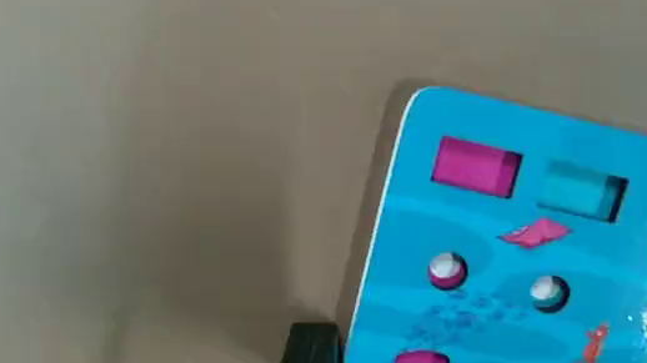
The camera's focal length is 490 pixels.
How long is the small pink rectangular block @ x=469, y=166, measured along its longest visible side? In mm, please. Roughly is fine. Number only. 23
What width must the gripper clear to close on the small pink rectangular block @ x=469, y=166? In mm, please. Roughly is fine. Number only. 13
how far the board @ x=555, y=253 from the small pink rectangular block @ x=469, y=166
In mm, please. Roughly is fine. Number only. 36
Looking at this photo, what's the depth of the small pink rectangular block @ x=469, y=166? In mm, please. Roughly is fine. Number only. 137
